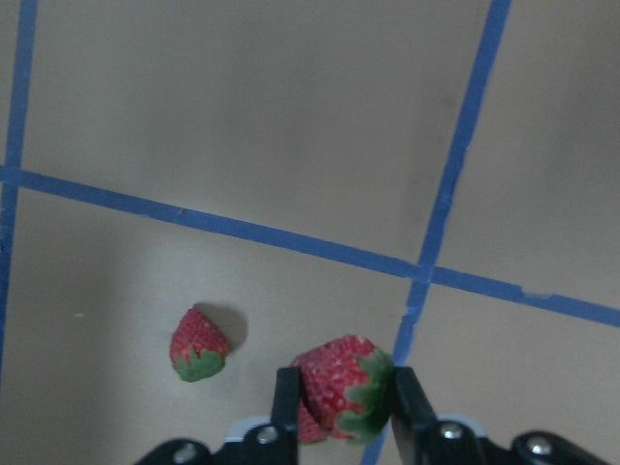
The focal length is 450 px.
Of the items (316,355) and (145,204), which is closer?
(316,355)

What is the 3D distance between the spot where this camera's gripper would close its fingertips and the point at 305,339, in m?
0.101

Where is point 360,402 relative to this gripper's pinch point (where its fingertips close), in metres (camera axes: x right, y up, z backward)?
(0.003, 0.008, 0.027)

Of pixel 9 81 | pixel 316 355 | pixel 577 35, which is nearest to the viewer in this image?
pixel 316 355

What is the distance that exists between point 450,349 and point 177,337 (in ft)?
0.498

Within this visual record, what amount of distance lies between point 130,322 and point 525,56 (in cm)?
26.0

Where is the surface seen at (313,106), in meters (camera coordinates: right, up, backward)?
(0.001, 0.067, -0.236)

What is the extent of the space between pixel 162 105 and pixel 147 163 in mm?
32

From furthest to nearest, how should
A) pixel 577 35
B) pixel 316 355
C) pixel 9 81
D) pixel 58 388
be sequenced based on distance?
pixel 58 388
pixel 9 81
pixel 577 35
pixel 316 355

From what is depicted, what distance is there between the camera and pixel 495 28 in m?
0.223

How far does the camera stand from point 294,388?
0.142m

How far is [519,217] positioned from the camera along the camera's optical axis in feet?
0.784

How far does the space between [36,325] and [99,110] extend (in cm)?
13.5

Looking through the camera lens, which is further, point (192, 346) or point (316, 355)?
point (192, 346)

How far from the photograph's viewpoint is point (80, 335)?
26.9 cm

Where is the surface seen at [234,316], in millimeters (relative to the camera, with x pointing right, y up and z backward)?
(-44, -48, -260)

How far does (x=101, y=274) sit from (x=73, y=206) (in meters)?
0.042

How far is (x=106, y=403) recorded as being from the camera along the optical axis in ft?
0.908

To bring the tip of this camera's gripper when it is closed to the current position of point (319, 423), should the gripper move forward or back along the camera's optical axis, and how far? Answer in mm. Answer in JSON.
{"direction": "back", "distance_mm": 22}

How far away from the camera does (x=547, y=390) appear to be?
0.839ft

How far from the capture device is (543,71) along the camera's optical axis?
8.86 inches

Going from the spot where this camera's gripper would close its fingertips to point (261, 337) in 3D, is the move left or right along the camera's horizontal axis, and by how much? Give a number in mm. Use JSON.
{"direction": "left", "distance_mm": 41}

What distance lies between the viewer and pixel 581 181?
0.234 metres

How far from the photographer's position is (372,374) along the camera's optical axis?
137 millimetres

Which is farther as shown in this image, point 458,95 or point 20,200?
point 20,200

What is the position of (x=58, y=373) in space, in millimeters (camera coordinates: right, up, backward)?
(-155, -86, -275)

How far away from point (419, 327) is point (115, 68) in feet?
0.715
